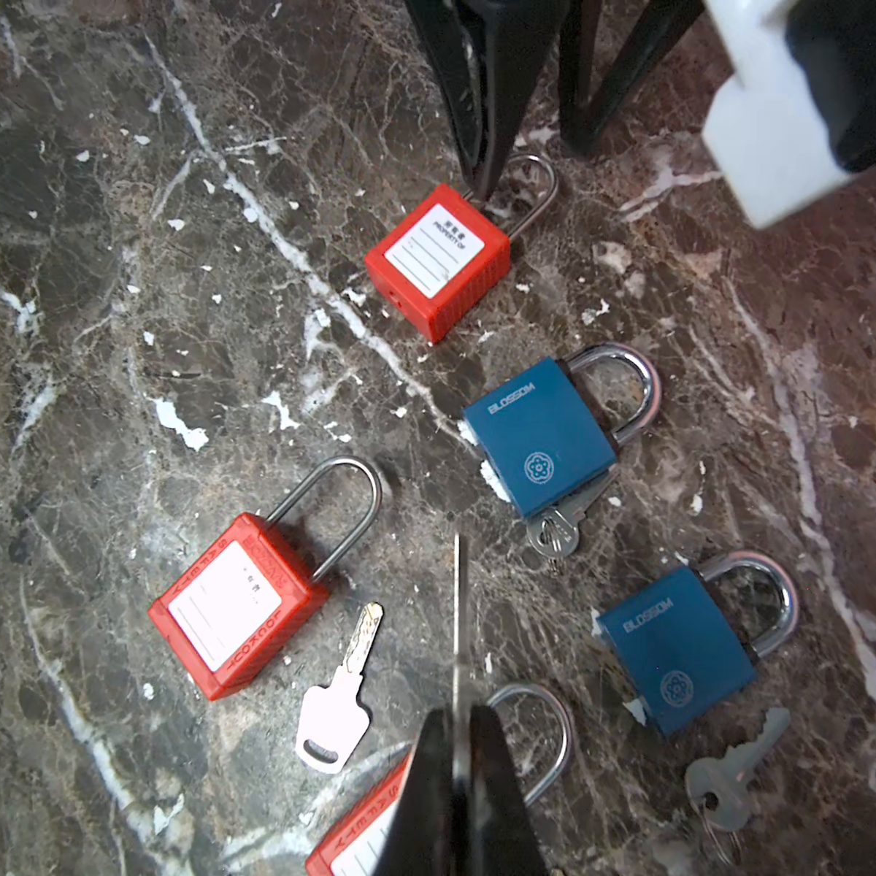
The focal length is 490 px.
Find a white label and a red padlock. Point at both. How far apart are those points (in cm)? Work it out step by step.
White label: at (436, 247), depth ≈ 19.3 cm
Red padlock: at (443, 296), depth ≈ 18.8 cm
Gap in the image plane ≈ 2.0 cm
Depth gap = 19.3 - 18.8 = 0.5 cm
Straight-line distance = √(gap in the image plane² + depth gap²) = √(2.0² + 0.5²) = 2.1 cm
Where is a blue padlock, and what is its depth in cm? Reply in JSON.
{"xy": [542, 444], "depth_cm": 17.4}
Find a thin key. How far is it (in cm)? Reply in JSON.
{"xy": [455, 606], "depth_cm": 17.7}
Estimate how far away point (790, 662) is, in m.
0.165
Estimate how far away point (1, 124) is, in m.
0.258
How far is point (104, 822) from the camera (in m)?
0.172
